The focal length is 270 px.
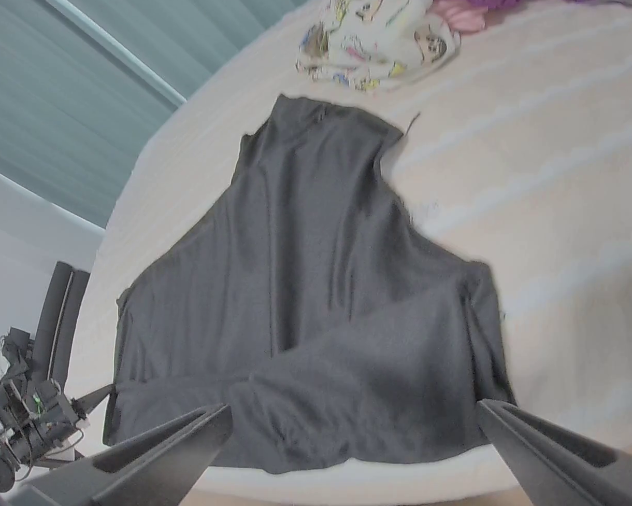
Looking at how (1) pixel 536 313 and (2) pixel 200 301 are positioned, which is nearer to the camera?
(1) pixel 536 313

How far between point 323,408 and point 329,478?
0.061 metres

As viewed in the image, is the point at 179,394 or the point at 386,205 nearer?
the point at 386,205

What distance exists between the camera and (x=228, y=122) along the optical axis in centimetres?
58.6

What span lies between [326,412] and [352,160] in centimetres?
22.6

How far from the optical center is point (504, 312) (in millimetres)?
137

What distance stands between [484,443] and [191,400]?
27.6cm

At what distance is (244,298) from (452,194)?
0.219 metres

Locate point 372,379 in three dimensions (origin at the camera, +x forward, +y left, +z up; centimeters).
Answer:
(15.4, -3.4, -7.9)

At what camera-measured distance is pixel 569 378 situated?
0.099 meters

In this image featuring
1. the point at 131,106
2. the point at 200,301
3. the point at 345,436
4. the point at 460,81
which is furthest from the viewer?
the point at 131,106

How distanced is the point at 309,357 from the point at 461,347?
0.107 meters

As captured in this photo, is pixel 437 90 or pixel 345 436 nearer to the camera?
pixel 345 436

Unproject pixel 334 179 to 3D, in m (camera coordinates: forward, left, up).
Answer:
(0.270, -0.018, 0.075)

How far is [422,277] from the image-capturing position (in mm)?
176

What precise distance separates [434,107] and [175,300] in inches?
16.02

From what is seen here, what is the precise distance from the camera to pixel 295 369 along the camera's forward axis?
0.189 m

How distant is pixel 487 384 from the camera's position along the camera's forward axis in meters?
0.116

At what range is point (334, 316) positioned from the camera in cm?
20.4

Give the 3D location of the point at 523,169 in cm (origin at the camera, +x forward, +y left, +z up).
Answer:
(16.4, -15.4, 6.6)

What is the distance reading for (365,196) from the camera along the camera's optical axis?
0.770 ft

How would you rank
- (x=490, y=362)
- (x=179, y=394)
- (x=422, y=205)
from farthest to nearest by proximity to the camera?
(x=179, y=394) → (x=422, y=205) → (x=490, y=362)

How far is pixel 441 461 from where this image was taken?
121 millimetres
